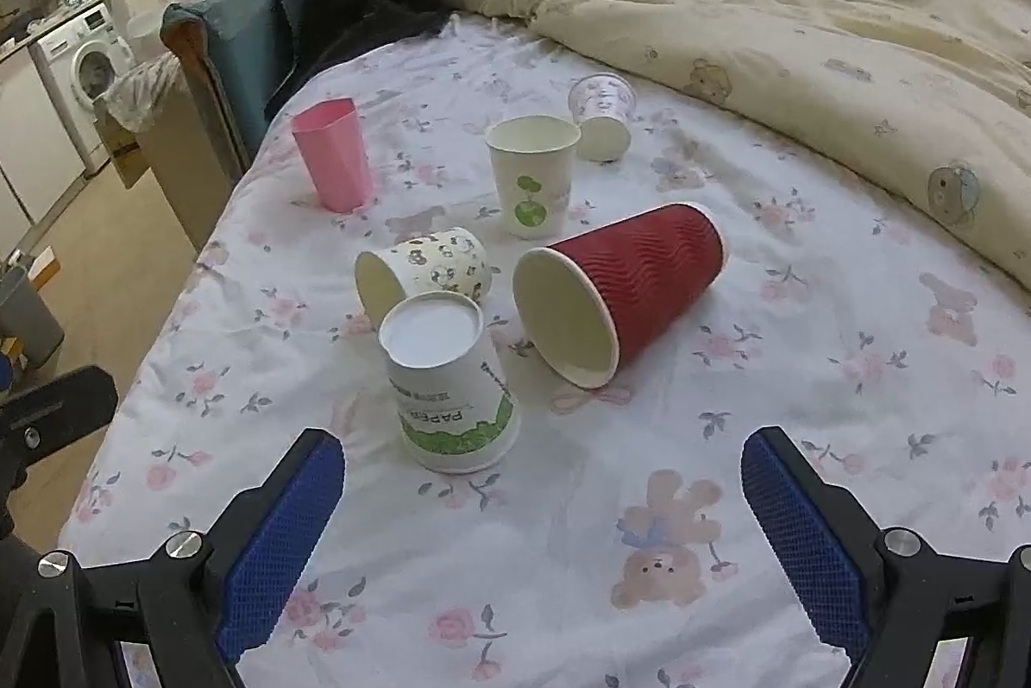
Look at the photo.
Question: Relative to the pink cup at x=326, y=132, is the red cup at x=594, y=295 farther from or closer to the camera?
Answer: closer

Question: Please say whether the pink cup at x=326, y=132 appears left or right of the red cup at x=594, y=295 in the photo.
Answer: left

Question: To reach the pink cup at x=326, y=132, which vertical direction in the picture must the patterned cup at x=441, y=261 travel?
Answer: up

